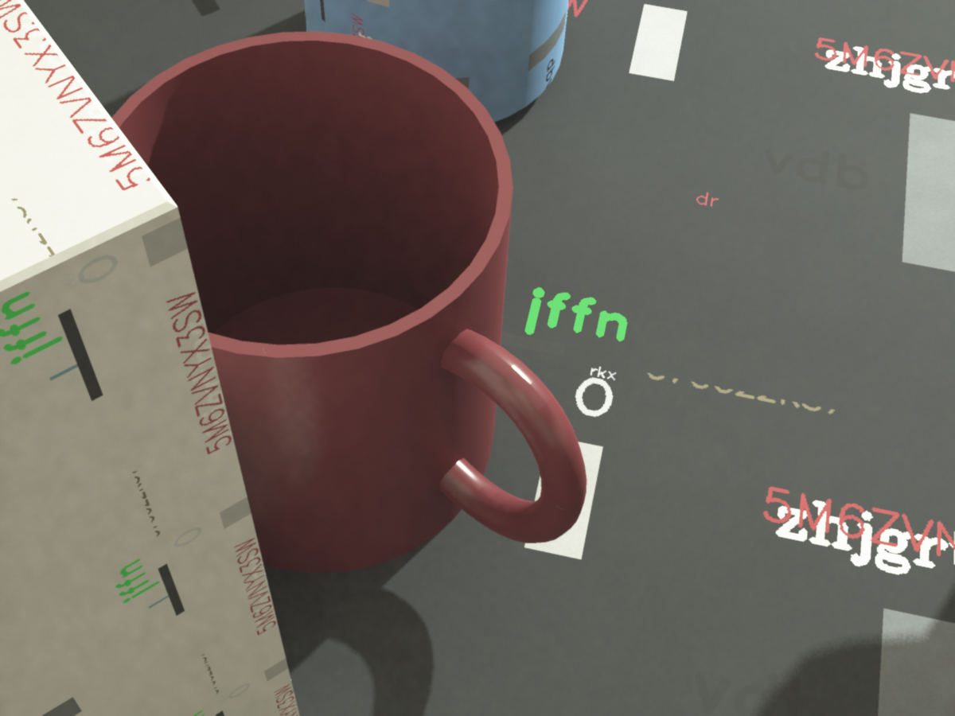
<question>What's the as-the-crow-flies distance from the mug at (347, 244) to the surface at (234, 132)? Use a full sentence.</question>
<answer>The distance separating the mug at (347, 244) and the surface at (234, 132) is roughly 55 mm.</answer>
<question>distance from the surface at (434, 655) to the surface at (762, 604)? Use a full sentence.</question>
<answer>The distance of the surface at (434, 655) from the surface at (762, 604) is about 84 mm.</answer>
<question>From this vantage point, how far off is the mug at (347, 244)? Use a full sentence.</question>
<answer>The z-distance from the camera to the mug at (347, 244) is 372 mm.</answer>
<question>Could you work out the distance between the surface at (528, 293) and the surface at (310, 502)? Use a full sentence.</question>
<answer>From the surface at (528, 293) to the surface at (310, 502) it is 112 mm.</answer>
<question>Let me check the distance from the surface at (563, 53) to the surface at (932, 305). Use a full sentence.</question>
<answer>The estimated distance from the surface at (932, 305) to the surface at (563, 53) is 147 mm.</answer>
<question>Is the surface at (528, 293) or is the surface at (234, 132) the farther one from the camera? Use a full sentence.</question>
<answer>Between the surface at (528, 293) and the surface at (234, 132), the one lying at greater depth is the surface at (528, 293).</answer>
